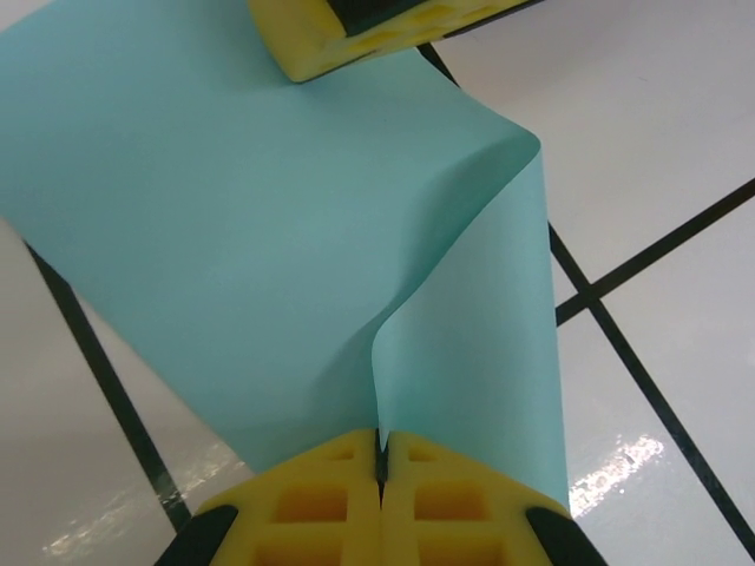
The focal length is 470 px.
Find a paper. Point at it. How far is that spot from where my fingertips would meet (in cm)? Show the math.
Where the fingertips would meet: at (382, 455), depth ≈ 9.4 cm
Paper: at (261, 226), depth ≈ 10.3 cm
Ahead = object depth - fingertip depth = 10.3 - 9.4 = 0.9 cm
Right of the fingertips ≈ -2.7 cm
Down from the fingertips ≈ -4.7 cm
Total distance = √(ahead² + right² + down²) = √(0.9² + (-2.7)² + (-4.7)²) = 5.5 cm
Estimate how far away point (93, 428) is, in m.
0.092
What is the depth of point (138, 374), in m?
0.095
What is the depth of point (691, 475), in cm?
10.5
